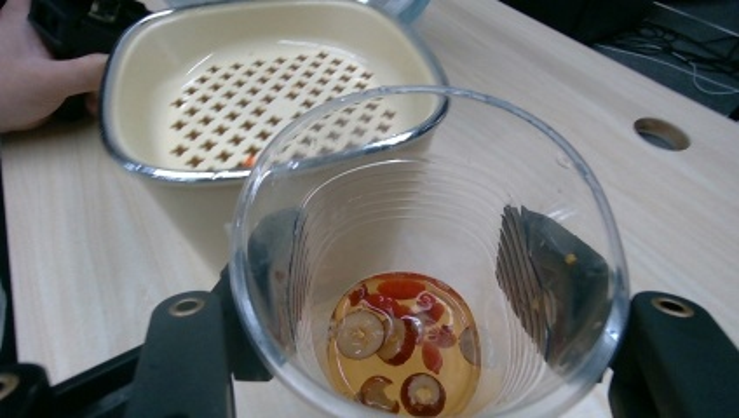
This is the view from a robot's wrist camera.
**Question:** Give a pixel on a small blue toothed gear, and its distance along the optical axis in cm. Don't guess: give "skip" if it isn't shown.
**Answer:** skip

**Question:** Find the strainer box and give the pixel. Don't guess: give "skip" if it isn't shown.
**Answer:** 262,86

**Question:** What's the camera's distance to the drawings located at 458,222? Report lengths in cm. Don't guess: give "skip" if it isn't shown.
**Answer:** skip

